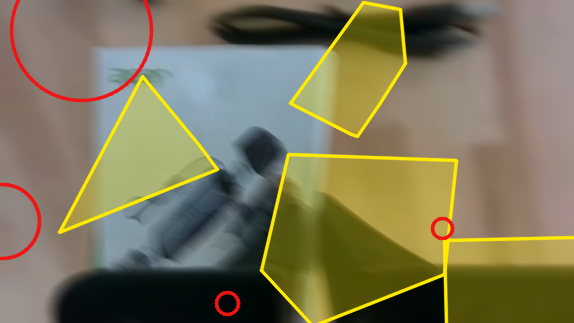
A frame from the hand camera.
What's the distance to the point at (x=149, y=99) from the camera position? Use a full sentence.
The point at (x=149, y=99) has a depth from the camera of 11.2 cm.
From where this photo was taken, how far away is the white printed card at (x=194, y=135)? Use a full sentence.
The range from the camera to the white printed card at (x=194, y=135) is 11.0 cm.
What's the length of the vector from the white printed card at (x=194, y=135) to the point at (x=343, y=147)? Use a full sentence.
The white printed card at (x=194, y=135) and the point at (x=343, y=147) are 7.2 cm apart.
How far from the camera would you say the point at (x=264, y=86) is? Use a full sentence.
Relative to the camera, the point at (x=264, y=86) sits at a depth of 10.5 cm.
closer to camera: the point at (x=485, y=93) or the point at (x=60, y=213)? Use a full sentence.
Comparing the point at (x=485, y=93) and the point at (x=60, y=213), the smaller distance from the camera belongs to the point at (x=485, y=93).
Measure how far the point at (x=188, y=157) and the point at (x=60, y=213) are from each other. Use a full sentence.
Going straight from the point at (x=188, y=157) to the point at (x=60, y=213) covers 10.7 cm.
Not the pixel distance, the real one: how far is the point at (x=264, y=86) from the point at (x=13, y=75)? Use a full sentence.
Going straight from the point at (x=264, y=86) to the point at (x=13, y=75) covers 14.0 cm.
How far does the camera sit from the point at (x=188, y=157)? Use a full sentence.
The estimated depth of the point at (x=188, y=157) from the camera is 11.0 cm.
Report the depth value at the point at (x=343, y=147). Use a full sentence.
From the lens, the point at (x=343, y=147) is about 14.5 cm away.
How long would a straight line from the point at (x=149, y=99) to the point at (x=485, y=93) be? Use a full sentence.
The segment joining the point at (x=149, y=99) and the point at (x=485, y=93) has a length of 14.8 cm.
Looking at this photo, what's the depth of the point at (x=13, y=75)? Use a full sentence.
The estimated depth of the point at (x=13, y=75) from the camera is 14.9 cm.
